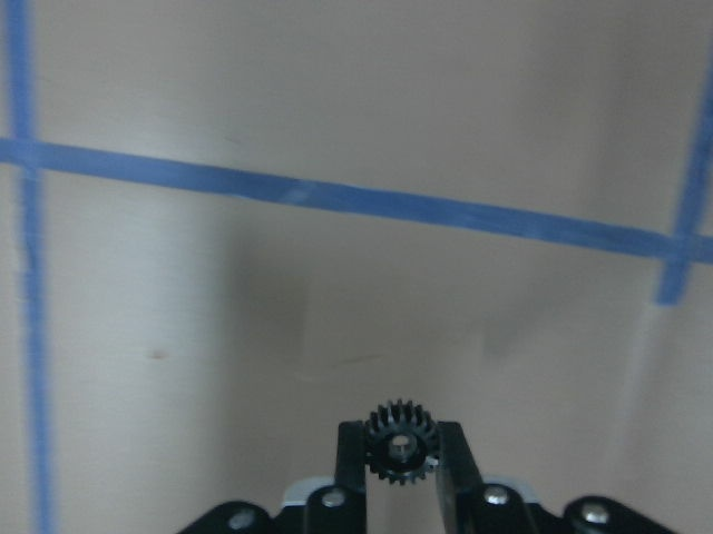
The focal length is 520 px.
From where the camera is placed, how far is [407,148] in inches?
7.30

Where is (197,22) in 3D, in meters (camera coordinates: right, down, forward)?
(-0.056, -0.086, 0.180)

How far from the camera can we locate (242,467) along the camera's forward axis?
0.22 meters

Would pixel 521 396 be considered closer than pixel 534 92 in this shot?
No

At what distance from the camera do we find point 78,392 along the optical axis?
215 mm

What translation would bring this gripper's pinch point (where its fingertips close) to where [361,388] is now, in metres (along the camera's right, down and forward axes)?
(-0.012, -0.009, 0.047)

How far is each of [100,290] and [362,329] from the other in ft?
0.34

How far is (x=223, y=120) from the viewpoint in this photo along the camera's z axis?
18.7cm

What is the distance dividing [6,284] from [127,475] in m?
0.09

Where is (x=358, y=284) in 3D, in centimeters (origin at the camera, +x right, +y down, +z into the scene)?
(-0.1, 0.6, 19.7)

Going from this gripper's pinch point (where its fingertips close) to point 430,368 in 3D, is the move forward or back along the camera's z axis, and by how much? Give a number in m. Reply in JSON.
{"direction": "forward", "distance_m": 0.043}

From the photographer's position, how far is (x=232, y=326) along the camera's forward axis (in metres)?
0.20

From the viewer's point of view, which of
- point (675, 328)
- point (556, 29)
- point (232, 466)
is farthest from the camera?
point (232, 466)

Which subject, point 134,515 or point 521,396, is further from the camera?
point 134,515

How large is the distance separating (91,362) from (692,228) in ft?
0.78

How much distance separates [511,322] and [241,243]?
0.11m

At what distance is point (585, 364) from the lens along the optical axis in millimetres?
199

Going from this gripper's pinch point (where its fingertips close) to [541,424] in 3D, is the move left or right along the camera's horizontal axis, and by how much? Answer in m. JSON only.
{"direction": "right", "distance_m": 0.060}

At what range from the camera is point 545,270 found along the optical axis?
7.56 inches

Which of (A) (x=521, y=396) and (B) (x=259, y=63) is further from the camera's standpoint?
(A) (x=521, y=396)

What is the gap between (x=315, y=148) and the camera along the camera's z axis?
0.615ft

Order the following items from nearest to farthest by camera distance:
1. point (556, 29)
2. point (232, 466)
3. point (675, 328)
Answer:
point (556, 29), point (675, 328), point (232, 466)

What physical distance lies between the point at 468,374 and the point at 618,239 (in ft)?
0.25

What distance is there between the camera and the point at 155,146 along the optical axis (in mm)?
190

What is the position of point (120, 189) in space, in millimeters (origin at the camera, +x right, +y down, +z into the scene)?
(-90, -30, 195)

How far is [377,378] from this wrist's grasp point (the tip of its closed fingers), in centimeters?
4.8

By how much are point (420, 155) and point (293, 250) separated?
5.9 centimetres
